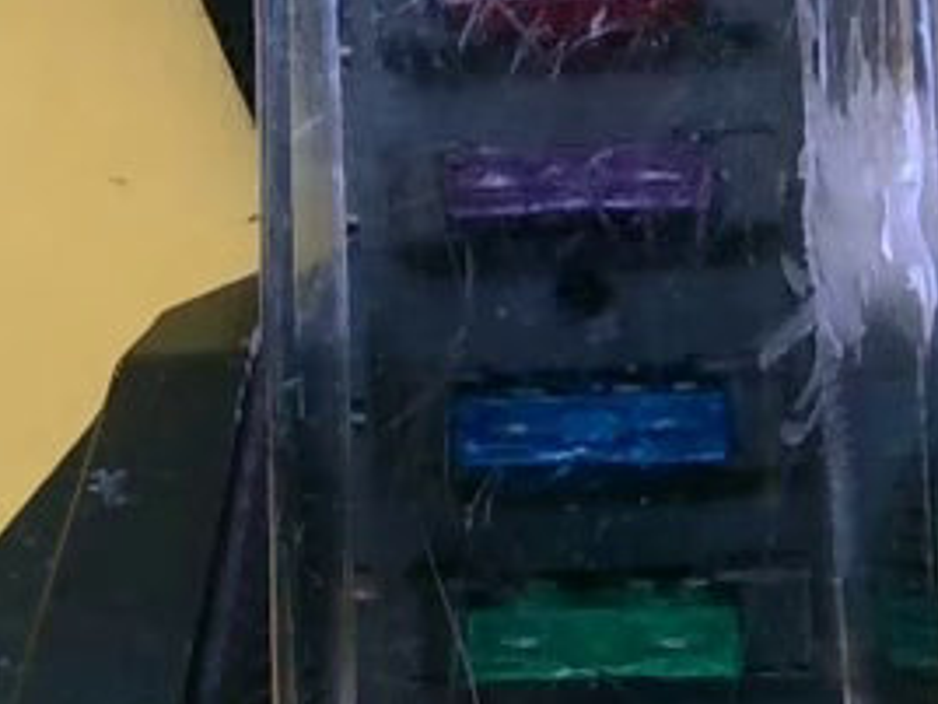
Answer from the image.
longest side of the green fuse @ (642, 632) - 1.6 cm.
